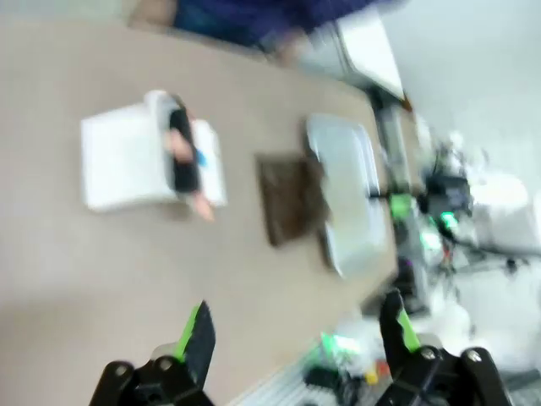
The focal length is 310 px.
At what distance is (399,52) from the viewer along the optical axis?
3.117 metres

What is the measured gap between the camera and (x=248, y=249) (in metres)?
0.483

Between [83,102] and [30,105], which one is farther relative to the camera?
[83,102]

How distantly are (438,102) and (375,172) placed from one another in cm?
300.7

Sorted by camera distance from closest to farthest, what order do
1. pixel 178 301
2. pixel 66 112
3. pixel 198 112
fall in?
1. pixel 66 112
2. pixel 178 301
3. pixel 198 112

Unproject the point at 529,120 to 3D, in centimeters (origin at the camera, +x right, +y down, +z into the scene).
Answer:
(279.9, -94.2, 236.9)

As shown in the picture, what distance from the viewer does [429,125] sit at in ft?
10.616

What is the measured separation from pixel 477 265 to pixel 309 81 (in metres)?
2.447

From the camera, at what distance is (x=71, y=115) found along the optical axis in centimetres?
29.3

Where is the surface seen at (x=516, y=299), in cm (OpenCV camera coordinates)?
(284.2, 107.0, 262.8)

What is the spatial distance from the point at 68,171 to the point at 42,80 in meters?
0.117

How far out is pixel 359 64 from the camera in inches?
38.59

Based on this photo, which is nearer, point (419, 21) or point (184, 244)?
point (184, 244)

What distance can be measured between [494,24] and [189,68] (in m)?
3.375

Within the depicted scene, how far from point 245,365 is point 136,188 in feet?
1.064

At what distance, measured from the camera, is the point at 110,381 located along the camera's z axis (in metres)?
0.079

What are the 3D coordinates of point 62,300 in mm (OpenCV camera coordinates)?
(-223, 100, 266)

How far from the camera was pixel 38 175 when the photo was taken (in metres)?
0.261

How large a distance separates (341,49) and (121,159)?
0.862 meters

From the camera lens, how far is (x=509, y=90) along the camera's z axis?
2.464 m

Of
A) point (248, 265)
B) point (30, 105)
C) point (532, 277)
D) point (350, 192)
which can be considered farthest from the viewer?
point (532, 277)

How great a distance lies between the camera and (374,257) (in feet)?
2.743

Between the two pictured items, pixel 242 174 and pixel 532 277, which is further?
pixel 532 277
